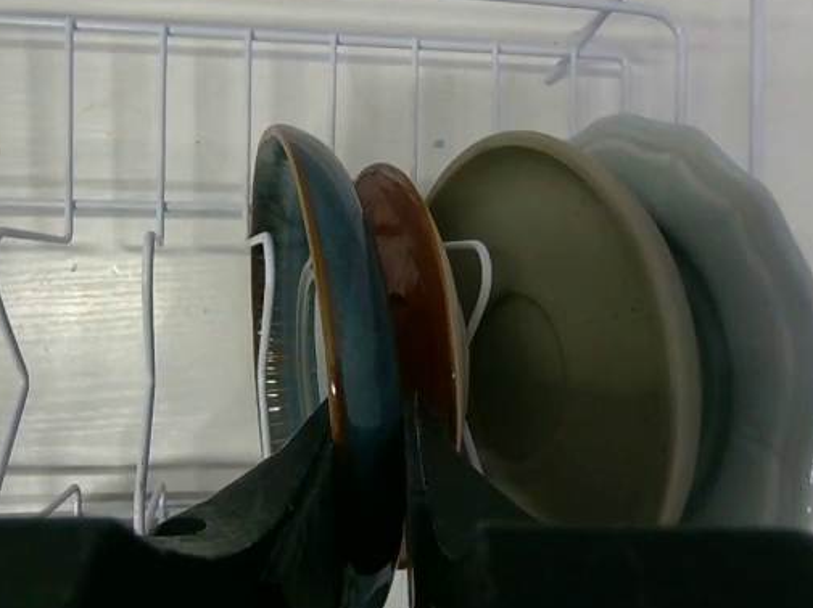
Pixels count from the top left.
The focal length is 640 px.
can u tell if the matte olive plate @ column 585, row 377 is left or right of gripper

Relative to my fingers, the matte olive plate @ column 585, row 377 is on my right.

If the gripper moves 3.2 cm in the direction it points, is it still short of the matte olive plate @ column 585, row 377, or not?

No.

